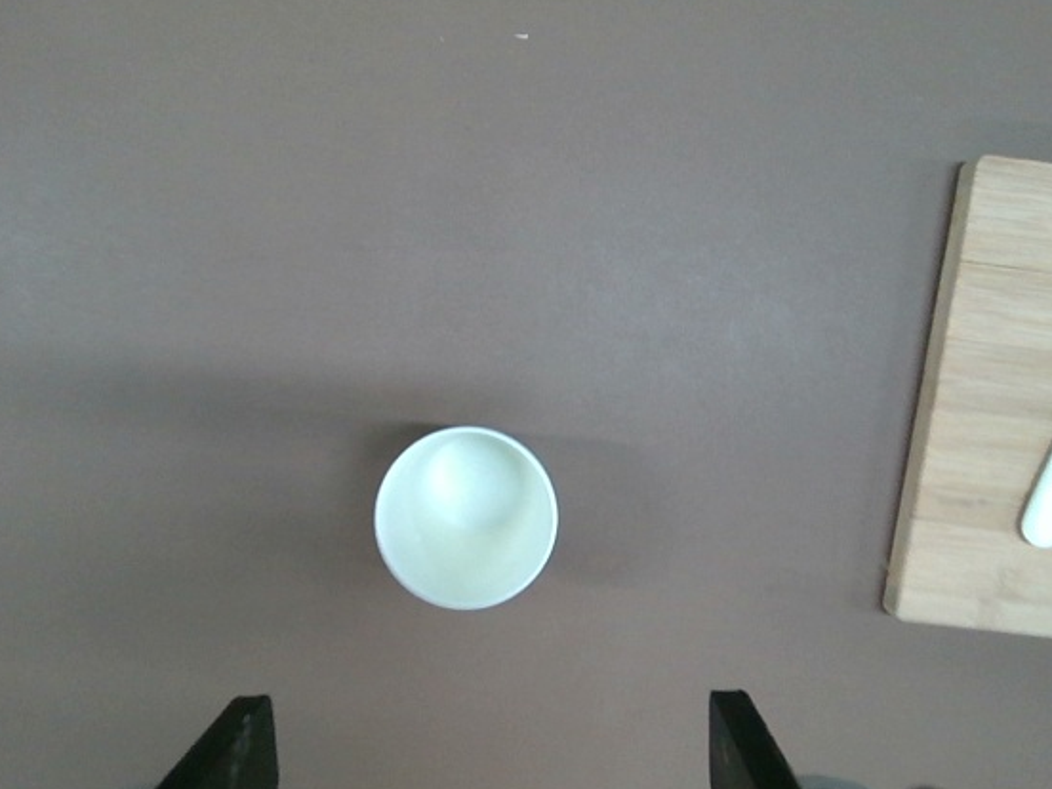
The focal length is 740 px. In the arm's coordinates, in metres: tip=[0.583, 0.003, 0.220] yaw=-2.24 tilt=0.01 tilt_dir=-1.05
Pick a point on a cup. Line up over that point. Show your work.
Cup: pixel (465, 507)
Where the gripper would land: (512, 517)
Gap right in the picture ≈ -0.023 m
Gap up in the picture ≈ 0.002 m
Picture right, in the arm's axes = (cos(yaw), sin(yaw)) = (cos(-2.24), sin(-2.24)) = (-0.620, -0.784)
Picture up, in the arm's axes = (-sin(yaw), cos(yaw)) = (0.784, -0.620)
Move = gap right × picture right + gap up × picture up = -0.023 × (-0.620, -0.784) + 0.002 × (0.784, -0.620) = (0.016, 0.017) m
Target = tip + move = (0.583, 0.003) + (0.016, 0.017) = (0.599, 0.020) m
Length of the move = √(0.016² + 0.017²) = 0.023 m
Lined up already (within 0.02 m)? 0.023 ≥ 0.02, so no
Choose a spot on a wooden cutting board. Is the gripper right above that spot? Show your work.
Wooden cutting board: pixel (1041, 231)
Where the gripper would land: (512, 517)
Gap right in the picture ≈ 0.263 m
Gap up in the picture ≈ 0.135 m
Picture right, in the arm's axes = (cos(yaw), sin(yaw)) = (cos(-2.24), sin(-2.24)) = (-0.620, -0.784)
Picture up, in the arm's axes = (-sin(yaw), cos(yaw)) = (0.784, -0.620)
Move = gap right × picture right + gap up × picture up = 0.263 × (-0.620, -0.784) + 0.135 × (0.784, -0.620) = (-0.057, -0.290) m
Target = tip + move = (0.583, 0.003) + (-0.057, -0.290) = (0.526, -0.287) m
Length of the move = √((-0.057)² + (-0.290)²) = 0.296 m
Lined up (within 0.02 m)? 0.296 ≥ 0.02, so no
